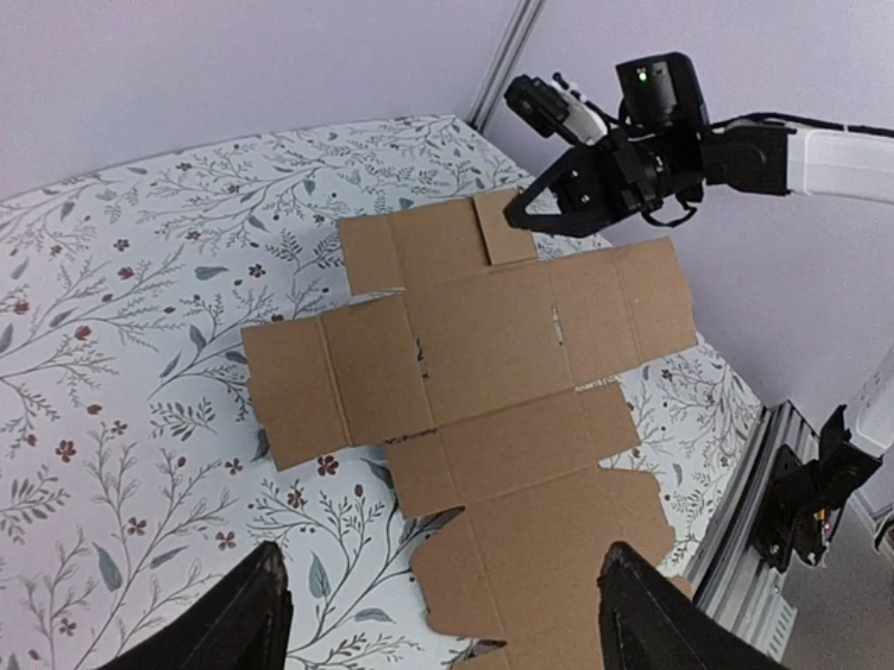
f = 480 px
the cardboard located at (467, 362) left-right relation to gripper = right
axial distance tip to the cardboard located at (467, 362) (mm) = 234
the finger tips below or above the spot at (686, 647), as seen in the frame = above
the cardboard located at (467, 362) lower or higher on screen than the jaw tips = higher
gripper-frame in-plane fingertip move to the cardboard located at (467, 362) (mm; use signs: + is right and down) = [16, 77]
